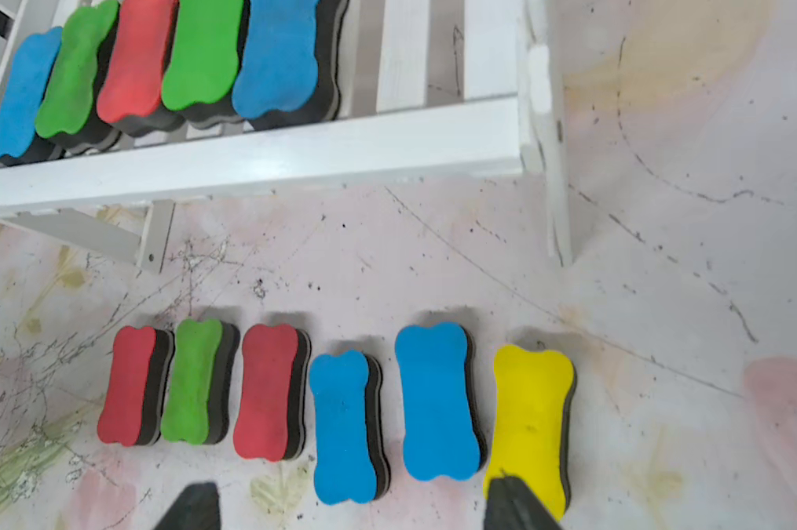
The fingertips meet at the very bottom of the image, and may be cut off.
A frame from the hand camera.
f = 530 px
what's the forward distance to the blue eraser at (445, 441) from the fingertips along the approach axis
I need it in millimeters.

~122 mm.

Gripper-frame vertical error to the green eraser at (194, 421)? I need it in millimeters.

Down 164 mm.

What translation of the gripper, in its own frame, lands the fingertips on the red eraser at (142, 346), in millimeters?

Left 140 mm, down 150 mm, forward 216 mm.

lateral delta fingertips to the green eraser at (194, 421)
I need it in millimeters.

Left 94 mm.

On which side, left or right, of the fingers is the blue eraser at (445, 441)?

Right.

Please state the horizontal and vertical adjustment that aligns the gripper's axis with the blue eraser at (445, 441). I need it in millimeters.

Right 47 mm, down 124 mm.

